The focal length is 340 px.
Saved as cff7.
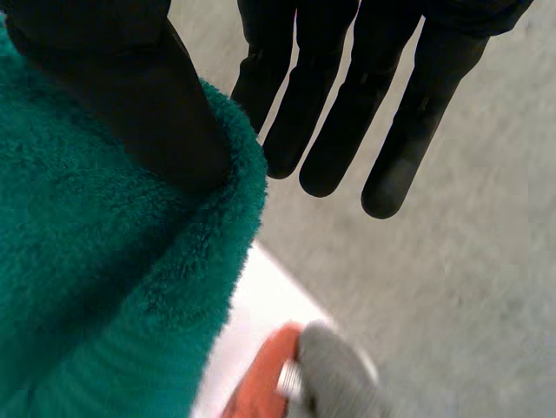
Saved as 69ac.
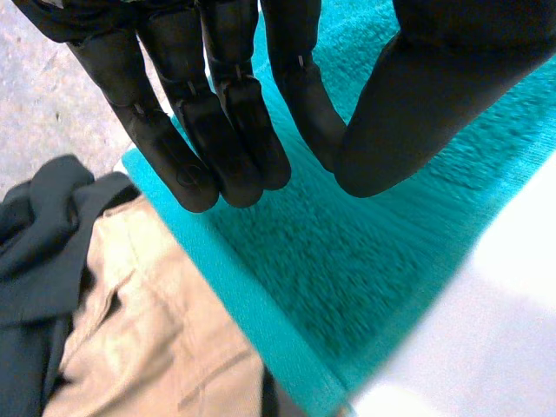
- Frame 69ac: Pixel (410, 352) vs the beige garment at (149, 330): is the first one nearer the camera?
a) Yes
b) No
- a
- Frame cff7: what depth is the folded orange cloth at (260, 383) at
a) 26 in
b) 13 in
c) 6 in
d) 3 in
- b
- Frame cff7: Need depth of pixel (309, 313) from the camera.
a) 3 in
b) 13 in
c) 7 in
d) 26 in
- d
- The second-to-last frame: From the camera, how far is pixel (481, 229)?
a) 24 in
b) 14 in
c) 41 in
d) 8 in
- a
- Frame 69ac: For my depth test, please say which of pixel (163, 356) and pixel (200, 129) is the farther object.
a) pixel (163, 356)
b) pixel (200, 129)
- a
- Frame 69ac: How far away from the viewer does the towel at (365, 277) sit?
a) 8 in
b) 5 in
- b
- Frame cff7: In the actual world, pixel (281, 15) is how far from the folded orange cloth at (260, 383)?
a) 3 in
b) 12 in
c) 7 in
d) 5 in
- b
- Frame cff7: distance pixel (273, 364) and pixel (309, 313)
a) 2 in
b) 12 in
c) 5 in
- b
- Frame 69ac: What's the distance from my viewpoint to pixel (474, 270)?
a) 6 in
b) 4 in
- b
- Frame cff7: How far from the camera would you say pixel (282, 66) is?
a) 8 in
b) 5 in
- b
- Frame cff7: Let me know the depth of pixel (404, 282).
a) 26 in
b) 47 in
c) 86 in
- a
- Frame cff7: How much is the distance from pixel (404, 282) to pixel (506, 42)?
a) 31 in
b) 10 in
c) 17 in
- c
